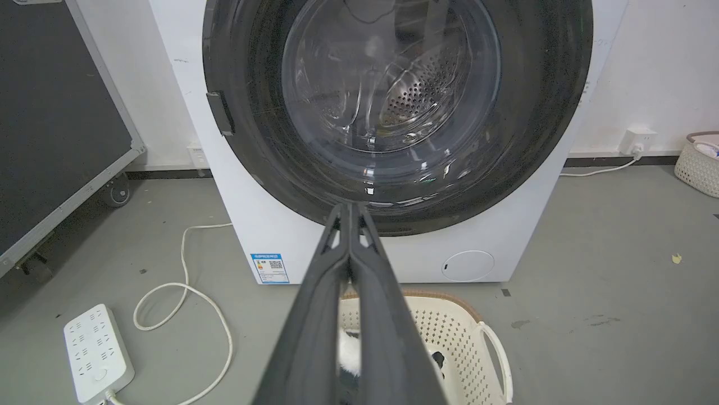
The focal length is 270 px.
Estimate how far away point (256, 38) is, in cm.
34.1
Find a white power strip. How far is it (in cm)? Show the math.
Pixel: (103, 372)
Opposite edges: (70, 365), (123, 345)
Apparent size = √((123 - 70)² + (365 - 345)²) = 57 px
Actual size ≈ 11.2 cm
Depth = focal length × actual size / apparent size = 270 × 11.2 / 57 = 53.1 cm
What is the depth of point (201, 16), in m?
0.34
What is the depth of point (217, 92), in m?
0.36
